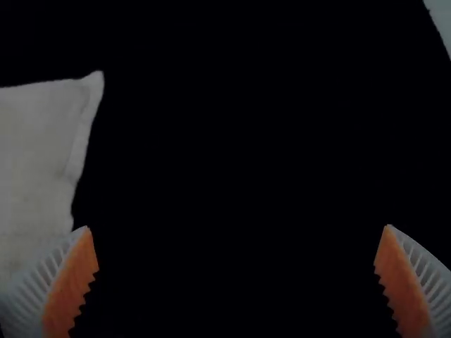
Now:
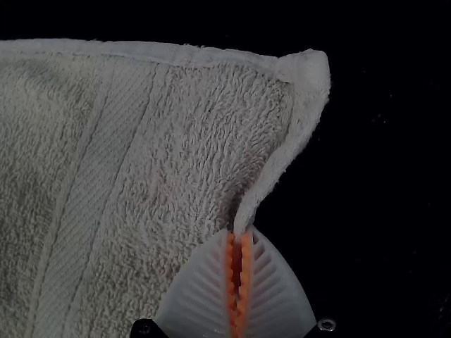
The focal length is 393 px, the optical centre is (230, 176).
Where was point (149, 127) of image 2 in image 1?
[42, 116]
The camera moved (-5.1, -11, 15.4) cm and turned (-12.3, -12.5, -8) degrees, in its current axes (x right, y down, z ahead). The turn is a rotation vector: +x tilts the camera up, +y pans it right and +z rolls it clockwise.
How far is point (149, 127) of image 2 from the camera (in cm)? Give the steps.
Same point in image 1: (42, 116)
Lens distortion: too large to triangulate
Depth by eye ~ 13.4 cm
